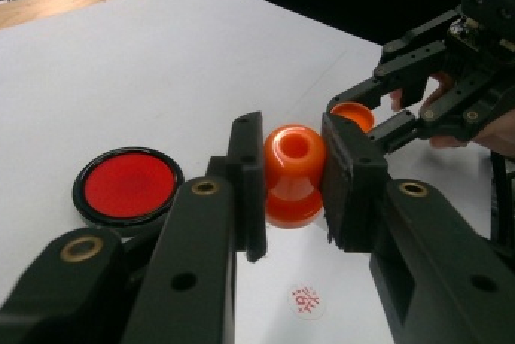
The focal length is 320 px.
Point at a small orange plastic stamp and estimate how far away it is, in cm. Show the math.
Location: (293, 143)
Endpoints: (295, 124), (295, 227)
Span in the image = 227 - 124 = 103 px
Actual span ≈ 3.5 cm
Depth = focal length × actual span / span in the image = 320 × 3.5 / 103 = 10.9 cm
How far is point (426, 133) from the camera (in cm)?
19.1
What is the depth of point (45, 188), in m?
0.213
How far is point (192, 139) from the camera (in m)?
0.270
